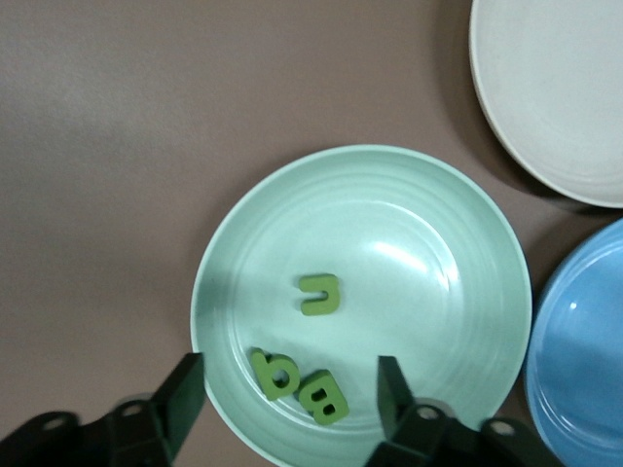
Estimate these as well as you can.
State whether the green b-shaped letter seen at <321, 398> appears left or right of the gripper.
right
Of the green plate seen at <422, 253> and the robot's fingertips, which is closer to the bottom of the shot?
the robot's fingertips
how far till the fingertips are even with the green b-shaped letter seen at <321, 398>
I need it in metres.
0.065
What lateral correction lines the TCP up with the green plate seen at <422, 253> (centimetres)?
right by 7.8
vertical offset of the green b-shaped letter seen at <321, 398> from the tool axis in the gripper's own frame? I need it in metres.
down by 0.043
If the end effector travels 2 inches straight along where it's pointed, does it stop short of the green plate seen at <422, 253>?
yes
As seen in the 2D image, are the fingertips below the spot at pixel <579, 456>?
no
